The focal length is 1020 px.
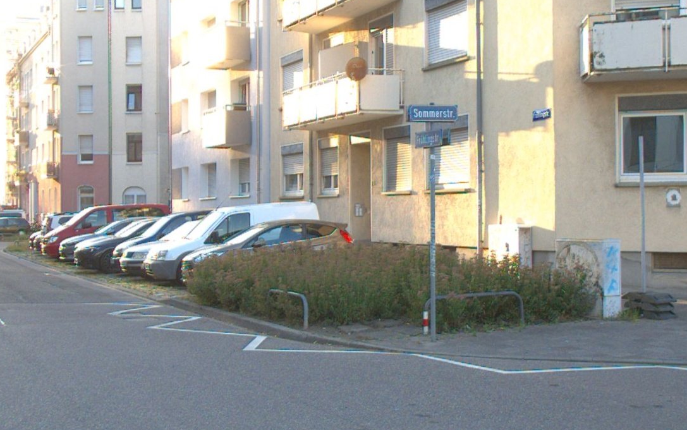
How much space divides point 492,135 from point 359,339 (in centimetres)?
984

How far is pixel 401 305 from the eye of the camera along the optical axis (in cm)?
1565

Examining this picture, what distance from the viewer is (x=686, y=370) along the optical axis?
10.5 m

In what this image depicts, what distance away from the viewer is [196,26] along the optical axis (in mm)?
41979

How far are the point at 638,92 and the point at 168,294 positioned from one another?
9977 millimetres

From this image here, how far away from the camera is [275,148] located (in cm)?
3422

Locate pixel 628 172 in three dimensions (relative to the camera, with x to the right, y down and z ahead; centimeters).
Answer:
(545, -79, 1962)

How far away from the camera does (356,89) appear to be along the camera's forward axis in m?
25.6

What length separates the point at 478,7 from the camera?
22.3 metres

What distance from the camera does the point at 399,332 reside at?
44.4 feet

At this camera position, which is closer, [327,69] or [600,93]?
[600,93]

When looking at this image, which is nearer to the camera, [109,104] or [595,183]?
[595,183]

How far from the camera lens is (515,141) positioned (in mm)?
21242

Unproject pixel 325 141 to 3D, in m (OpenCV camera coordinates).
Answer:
(-0.54, -2.08, 30.36)

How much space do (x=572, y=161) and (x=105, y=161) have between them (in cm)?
5882

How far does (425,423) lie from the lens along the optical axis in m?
7.47

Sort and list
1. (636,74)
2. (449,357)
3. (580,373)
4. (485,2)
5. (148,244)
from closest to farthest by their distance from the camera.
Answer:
(580,373)
(449,357)
(636,74)
(485,2)
(148,244)

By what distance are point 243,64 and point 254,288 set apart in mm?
20850

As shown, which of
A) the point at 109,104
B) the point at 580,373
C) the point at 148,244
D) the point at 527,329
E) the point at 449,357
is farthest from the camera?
the point at 109,104

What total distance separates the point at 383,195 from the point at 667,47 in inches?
388

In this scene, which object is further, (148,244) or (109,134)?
(109,134)

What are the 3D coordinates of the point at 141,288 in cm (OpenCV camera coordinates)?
(-450, 157, 2274)

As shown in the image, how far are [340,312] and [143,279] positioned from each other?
1172 centimetres
